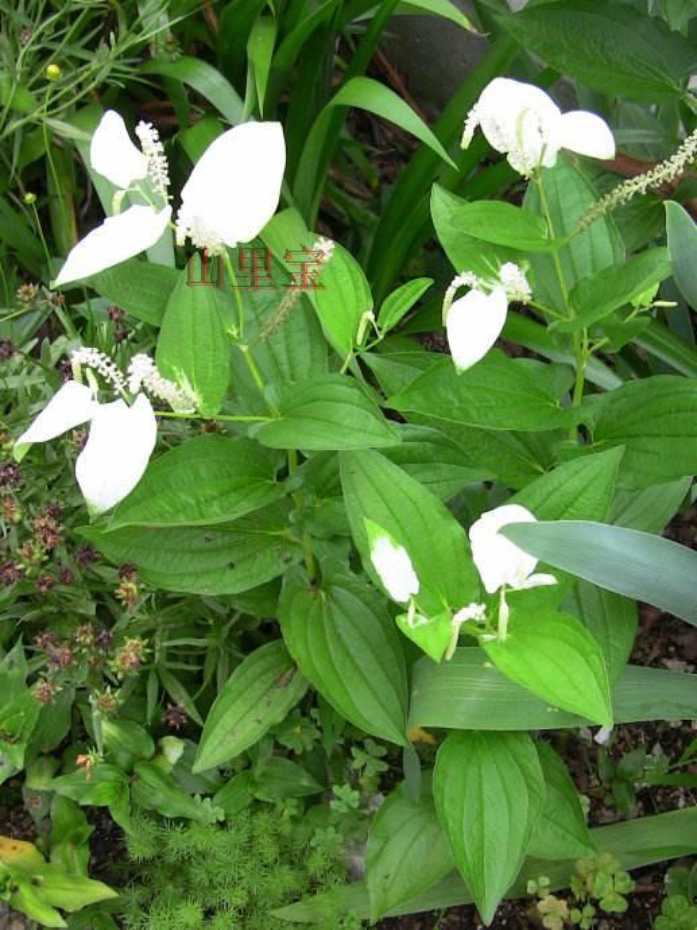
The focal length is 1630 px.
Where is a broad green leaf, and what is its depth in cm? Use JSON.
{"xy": [204, 553], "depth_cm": 79.5}
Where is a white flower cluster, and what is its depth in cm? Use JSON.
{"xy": [154, 158], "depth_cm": 65.7}
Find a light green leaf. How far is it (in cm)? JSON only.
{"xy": [488, 808], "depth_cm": 74.7}
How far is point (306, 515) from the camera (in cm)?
77.6
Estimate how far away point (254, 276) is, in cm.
80.8
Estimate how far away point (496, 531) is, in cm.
65.4
